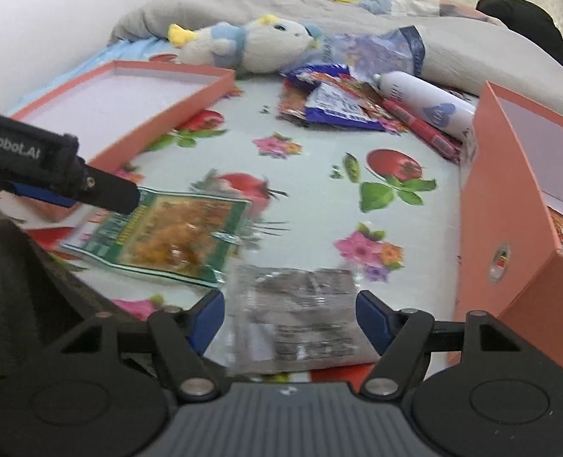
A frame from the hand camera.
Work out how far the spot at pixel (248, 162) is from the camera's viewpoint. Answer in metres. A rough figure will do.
0.33 m.

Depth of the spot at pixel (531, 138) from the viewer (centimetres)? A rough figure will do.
30 cm.

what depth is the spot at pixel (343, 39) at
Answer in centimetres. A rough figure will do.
48 cm.

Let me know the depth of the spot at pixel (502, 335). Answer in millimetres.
68 mm.

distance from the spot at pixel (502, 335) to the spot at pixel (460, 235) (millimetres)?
232 mm.

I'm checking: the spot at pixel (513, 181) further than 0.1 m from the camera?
Yes.

